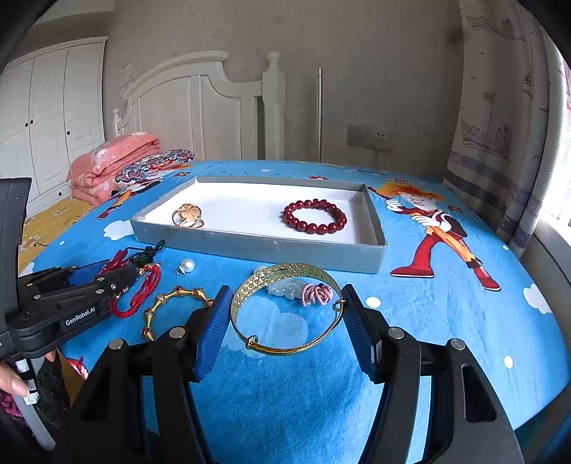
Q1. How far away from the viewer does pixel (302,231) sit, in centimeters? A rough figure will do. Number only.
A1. 25

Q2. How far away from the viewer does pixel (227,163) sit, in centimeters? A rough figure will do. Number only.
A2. 53

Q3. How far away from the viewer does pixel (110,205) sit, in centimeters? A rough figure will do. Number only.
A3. 36

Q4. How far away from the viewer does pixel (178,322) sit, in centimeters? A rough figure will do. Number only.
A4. 15

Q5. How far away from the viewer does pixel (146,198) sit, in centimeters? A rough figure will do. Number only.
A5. 38

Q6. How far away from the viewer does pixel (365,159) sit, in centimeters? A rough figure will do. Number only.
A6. 79

